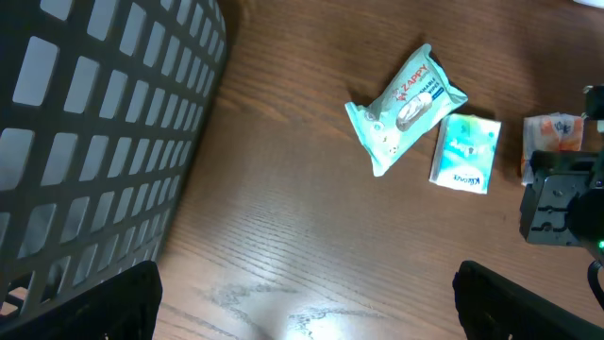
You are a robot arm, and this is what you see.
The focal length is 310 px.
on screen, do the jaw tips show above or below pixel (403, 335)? Above.
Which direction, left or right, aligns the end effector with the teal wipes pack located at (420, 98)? Right.
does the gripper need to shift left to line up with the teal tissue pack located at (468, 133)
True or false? False.
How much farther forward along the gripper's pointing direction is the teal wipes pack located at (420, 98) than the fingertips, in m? About 0.227m.
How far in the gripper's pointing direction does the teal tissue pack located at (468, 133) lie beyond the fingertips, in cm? About 21.8cm.
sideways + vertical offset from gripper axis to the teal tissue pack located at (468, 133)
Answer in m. 0.163m right and 0.028m down.
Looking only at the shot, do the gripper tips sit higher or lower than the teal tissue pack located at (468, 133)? Lower.
